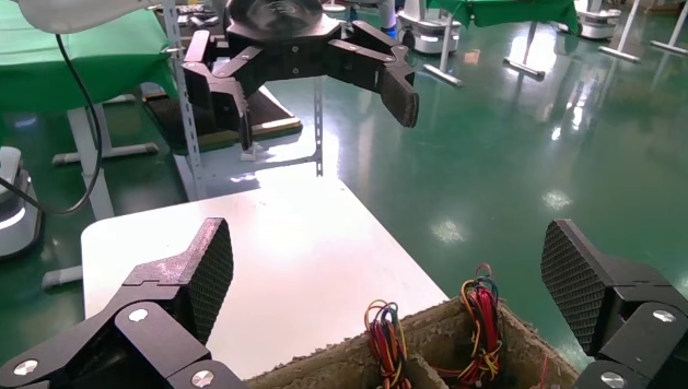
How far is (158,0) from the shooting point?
0.568 metres

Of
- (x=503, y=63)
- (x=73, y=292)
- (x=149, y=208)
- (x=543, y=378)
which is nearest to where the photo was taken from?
(x=543, y=378)

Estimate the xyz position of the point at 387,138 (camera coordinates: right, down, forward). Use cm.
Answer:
(28.8, -36.8, 313.6)

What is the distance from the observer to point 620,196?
2637 mm

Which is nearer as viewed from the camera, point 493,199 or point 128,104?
point 493,199

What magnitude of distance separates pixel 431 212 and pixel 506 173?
2.187 ft

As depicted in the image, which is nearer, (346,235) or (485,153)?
(346,235)

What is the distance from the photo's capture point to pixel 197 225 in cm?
103.0

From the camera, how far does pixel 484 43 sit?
5076mm

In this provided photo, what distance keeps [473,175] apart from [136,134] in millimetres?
1968

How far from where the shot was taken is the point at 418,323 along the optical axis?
0.450 m

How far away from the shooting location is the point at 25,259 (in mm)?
1863

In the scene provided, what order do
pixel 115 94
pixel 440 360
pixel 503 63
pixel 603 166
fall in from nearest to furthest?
1. pixel 440 360
2. pixel 115 94
3. pixel 603 166
4. pixel 503 63

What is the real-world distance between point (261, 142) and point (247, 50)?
1.698 m

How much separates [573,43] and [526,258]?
407.8cm

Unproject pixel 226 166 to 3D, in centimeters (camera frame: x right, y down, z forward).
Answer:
(-44.0, -10.4, 181.5)

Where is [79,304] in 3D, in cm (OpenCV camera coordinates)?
(-92.4, 38.5, 167.5)

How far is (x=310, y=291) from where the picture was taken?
0.880 meters

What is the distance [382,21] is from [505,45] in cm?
133.8

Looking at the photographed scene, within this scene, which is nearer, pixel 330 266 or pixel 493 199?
pixel 330 266

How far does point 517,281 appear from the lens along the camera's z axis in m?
2.015

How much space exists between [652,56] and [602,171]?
116.06 inches

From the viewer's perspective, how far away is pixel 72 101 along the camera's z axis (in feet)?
4.472
